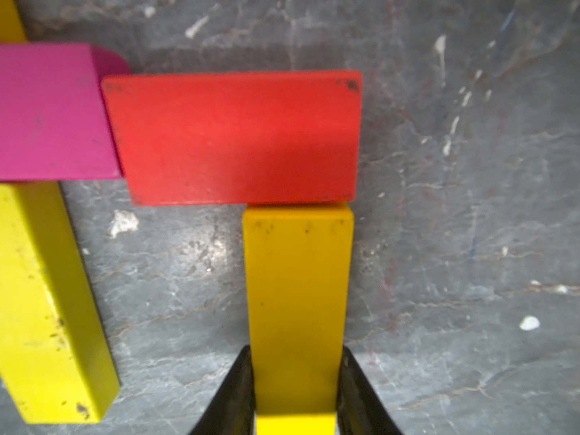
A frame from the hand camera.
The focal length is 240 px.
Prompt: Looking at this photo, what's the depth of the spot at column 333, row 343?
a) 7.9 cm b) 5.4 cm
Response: a

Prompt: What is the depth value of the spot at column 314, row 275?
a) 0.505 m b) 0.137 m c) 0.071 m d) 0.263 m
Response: c

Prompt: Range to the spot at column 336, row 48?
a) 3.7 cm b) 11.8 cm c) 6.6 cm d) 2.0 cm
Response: c

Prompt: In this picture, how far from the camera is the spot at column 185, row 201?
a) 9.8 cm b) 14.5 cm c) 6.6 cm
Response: c

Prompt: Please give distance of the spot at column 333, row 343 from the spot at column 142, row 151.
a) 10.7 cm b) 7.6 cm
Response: b

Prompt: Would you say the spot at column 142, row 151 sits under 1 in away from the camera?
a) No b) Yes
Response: a

